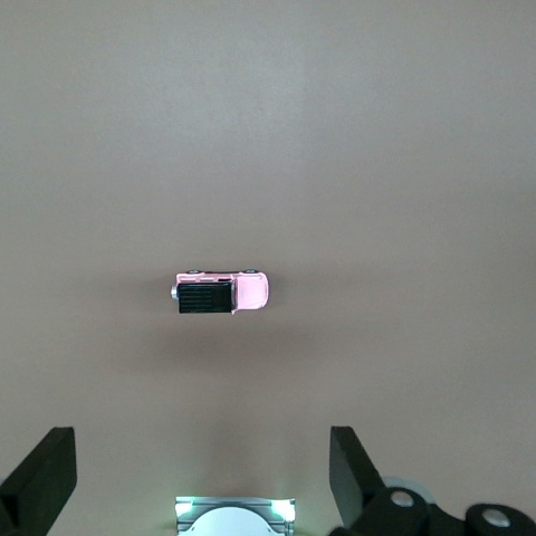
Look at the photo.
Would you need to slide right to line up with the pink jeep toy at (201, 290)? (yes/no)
No.
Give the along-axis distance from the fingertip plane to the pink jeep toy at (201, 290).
Approximately 16.1 in.
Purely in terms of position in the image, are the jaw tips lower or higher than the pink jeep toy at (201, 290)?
Lower.
